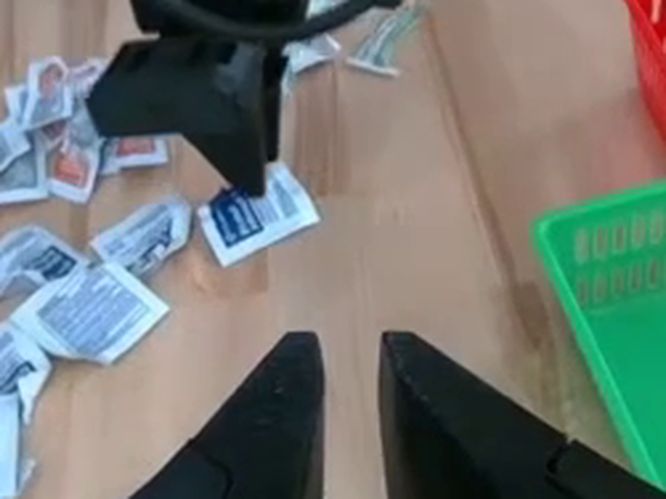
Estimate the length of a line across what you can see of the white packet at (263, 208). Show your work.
Actual span ≈ 5.0 cm
Opposite edges: (206, 238), (303, 189)
Apparent span = √((303 - 206)² + (238 - 189)²) = 109 px
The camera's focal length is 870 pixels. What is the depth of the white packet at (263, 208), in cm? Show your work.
Depth = focal length · actual span / apparent span = 870 · 5.0 / 109 = 39.9 cm
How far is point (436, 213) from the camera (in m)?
0.386
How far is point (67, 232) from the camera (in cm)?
41.9
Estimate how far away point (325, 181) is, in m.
0.409
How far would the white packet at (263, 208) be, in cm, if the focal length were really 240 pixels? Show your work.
Depth = focal length · actual span / apparent span = 240 · 5.0 / 109 = 11.0 cm
